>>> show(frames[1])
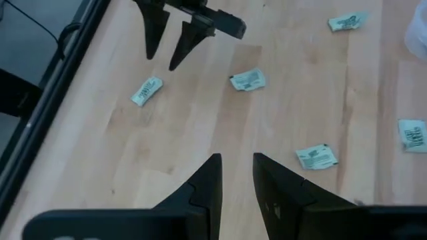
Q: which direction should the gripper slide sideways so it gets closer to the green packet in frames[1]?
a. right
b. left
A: a
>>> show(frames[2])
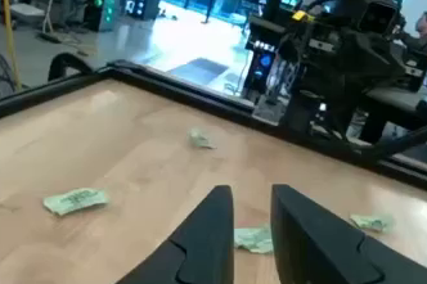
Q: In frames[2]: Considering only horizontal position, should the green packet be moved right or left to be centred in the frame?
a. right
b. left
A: a
